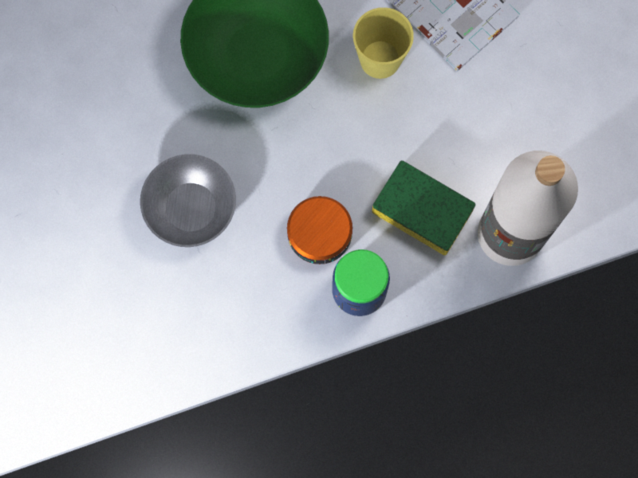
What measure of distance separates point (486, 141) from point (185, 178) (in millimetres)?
402

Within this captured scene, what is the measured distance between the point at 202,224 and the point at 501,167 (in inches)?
15.82

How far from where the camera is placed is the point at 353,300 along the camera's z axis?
161.8 centimetres

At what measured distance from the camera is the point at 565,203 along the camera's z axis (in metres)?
1.484

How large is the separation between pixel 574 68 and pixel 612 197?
0.607 ft

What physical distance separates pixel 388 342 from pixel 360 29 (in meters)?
0.749

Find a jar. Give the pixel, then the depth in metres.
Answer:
[360,282], 1.618 metres

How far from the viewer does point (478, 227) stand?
5.651ft

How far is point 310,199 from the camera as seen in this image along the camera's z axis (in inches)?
67.29

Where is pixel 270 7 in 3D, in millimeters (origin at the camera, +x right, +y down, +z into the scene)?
(-65, -314, 1791)

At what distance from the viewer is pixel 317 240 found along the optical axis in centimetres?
169.7

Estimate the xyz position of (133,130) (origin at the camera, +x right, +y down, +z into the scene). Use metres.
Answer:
(-0.248, -0.145, 1.766)

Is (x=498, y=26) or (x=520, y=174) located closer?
(x=520, y=174)

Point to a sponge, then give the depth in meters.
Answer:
[423, 207], 1.706 meters

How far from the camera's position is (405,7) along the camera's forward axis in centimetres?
179.4

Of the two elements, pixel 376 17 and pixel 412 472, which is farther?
pixel 412 472

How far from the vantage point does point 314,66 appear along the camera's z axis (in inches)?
68.77

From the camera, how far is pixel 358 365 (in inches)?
90.86
